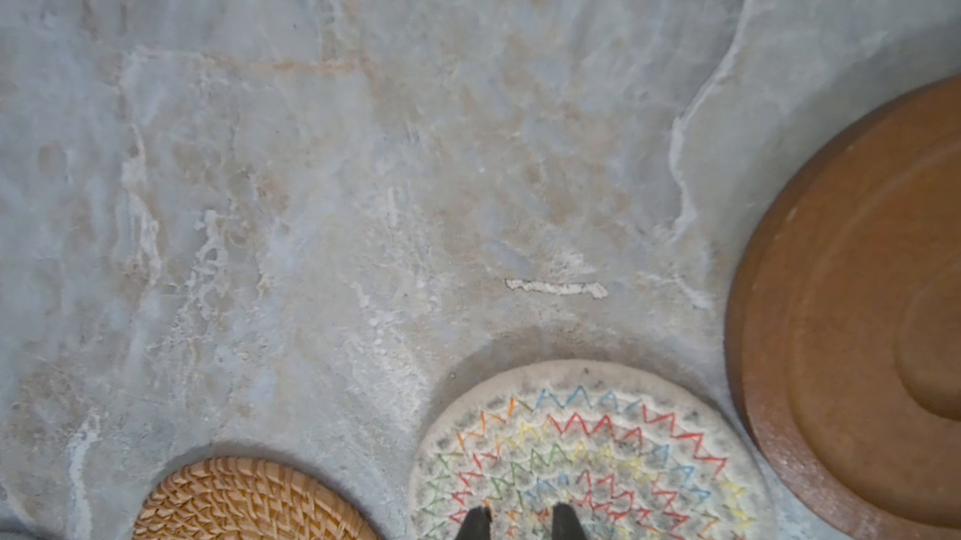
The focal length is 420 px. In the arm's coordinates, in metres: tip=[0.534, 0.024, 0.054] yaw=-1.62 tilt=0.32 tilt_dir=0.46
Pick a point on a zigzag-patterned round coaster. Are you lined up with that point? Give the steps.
Zigzag-patterned round coaster: pixel (594, 485)
Going straight down, the gripper lands at: (531, 460)
Gap right in the image ≈ 0.018 m
Gap up in the image ≈ -0.006 m
Image right, in the arm's axes = (cos(yaw), sin(yaw)) = (cos(-1.62), sin(-1.62)) = (-0.049, -0.999)
Image up, in the arm's axes = (-sin(yaw), cos(yaw)) = (0.999, -0.049)
Move = gap right * image right + gap up * image up = 0.018 * (-0.049, -0.999) + (-0.006) * (0.999, -0.049) = (-0.007, -0.018) m
New position = tip + move = (0.534, 0.024) + (-0.007, -0.018) = (0.527, 0.006) m
Length of the move = sqrt((-0.007)^2 + (-0.018)^2) = 0.019 m
Lined up (within 0.02 m)? 0.019 < 0.02, so yes
